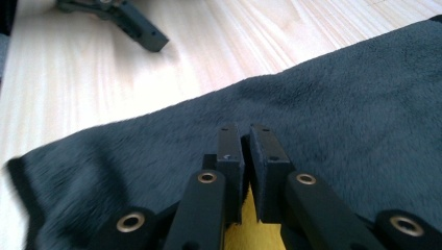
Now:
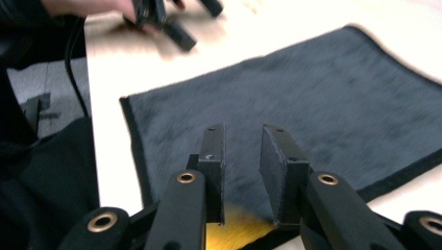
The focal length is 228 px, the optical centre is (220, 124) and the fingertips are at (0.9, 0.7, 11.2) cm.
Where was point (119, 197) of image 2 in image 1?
out of view
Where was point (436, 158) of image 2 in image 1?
out of view
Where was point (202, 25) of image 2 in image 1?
[187, 4]
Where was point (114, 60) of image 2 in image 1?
[47, 70]
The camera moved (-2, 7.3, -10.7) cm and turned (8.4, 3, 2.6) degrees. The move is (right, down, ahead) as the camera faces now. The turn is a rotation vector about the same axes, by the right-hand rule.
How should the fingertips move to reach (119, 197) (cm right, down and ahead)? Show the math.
Match in image 1: out of view, so can't triangulate
Depth ≈ 18.3 cm
Right of the camera = (x - centre x) * depth / focal length = (119 - 220) * 18.3 / 228 = -8.1 cm
Down from the camera = (y - centre y) * depth / focal length = (197 - 124) * 18.3 / 228 = 5.9 cm
Offset = (right, down, depth) - fingertips = (-8.1, 5.9, 18.3) - (0.9, 0.7, 11.2) = (-9.0, 5.2, 7.1) cm
If I closed now, would that point be between the fingertips? no
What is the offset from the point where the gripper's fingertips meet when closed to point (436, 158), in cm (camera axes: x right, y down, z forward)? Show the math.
Match in image 1: out of view, so can't triangulate
Depth ≈ 18.2 cm
Right of the camera ≈ 17.4 cm
Down from the camera ≈ 2.8 cm
Offset = (right, down, depth) - fingertips = (17.4, 2.8, 18.2) - (0.9, 0.7, 11.2) = (16.5, 2.1, 7.0) cm
If I closed now, would that point be between the fingertips? no
